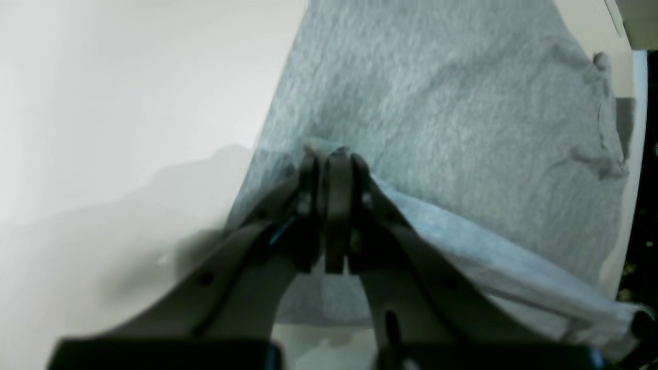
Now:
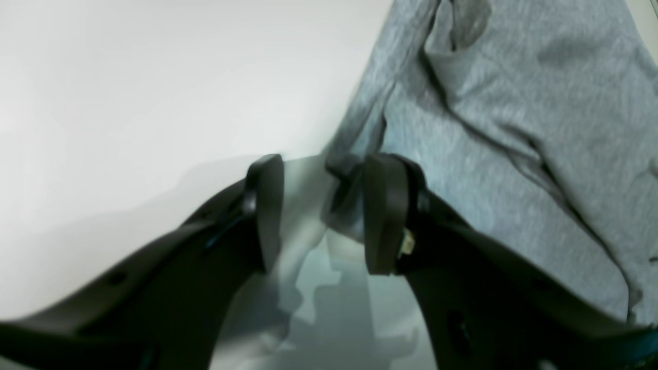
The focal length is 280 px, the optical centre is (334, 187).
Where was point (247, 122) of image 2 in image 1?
[160, 156]
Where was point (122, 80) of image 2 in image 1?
[42, 138]
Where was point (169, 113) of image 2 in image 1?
[88, 159]
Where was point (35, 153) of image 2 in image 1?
out of view
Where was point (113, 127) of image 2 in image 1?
[40, 176]
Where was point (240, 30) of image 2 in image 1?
[142, 81]
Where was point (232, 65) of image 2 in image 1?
[139, 111]
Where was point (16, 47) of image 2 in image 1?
out of view
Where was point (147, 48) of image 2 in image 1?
[60, 108]
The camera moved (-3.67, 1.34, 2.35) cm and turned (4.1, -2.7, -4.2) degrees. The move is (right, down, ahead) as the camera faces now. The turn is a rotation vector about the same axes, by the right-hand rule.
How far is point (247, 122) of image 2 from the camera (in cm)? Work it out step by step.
Match in image 1: (160, 156)
Lens distortion: small
Without the rotation = (160, 156) rotated by (-4.1, 2.7, 4.2) degrees = (181, 165)
Shift in x = 181 - 247 = -66 px
Pixels from centre = 181 - 334 = -153 px
Depth = (focal length × move right - pixels from centre × move ahead) / shift = (280 × (-3.67) - (-153) × 2.35) / (-66) = (-1027.6 - (-359.55)) / (-66) = -668.05 / (-66) = 10.1 cm
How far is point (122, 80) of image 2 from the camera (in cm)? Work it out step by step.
Match in image 1: (42, 138)
Lens distortion: too large to triangulate
Estimated depth ≈ 8.1 cm
